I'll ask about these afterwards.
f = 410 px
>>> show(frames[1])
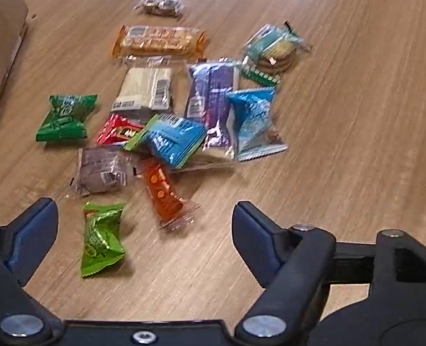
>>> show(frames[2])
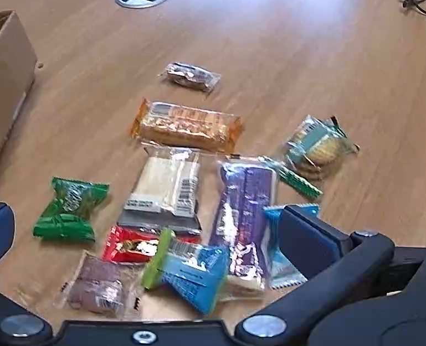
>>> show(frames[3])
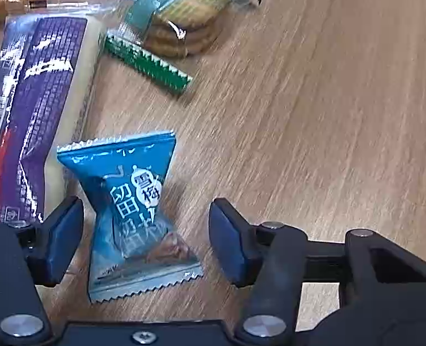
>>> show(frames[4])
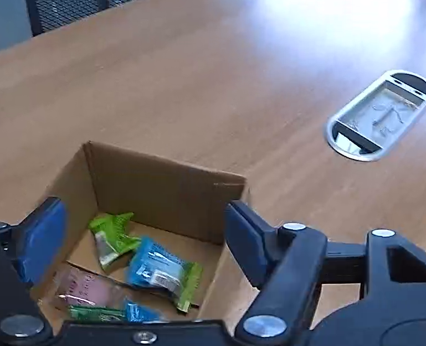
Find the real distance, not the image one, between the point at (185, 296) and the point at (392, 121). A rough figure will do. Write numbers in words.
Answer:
thirty-eight centimetres
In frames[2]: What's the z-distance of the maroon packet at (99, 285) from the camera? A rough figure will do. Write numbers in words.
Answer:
thirty centimetres
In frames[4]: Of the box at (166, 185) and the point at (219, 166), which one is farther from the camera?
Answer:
the point at (219, 166)
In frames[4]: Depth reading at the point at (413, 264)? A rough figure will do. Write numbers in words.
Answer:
eight centimetres
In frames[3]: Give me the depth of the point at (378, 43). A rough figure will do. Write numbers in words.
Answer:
twenty-two centimetres
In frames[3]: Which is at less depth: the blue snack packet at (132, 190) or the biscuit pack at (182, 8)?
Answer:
the blue snack packet
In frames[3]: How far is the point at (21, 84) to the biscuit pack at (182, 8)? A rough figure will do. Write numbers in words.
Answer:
nine centimetres
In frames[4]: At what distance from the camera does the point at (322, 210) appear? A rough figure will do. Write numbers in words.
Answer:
forty-four centimetres
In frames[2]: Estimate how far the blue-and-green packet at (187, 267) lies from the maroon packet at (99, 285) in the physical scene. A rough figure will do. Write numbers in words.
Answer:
seven centimetres
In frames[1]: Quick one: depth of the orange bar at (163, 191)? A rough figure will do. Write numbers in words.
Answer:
thirty-four centimetres
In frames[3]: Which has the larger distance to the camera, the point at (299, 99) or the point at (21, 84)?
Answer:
the point at (299, 99)
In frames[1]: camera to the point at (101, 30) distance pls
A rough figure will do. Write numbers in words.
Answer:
fifty-one centimetres
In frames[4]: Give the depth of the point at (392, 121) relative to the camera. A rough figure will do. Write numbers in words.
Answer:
fifty-five centimetres
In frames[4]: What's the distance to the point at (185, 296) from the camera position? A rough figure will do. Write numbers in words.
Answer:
thirty-five centimetres
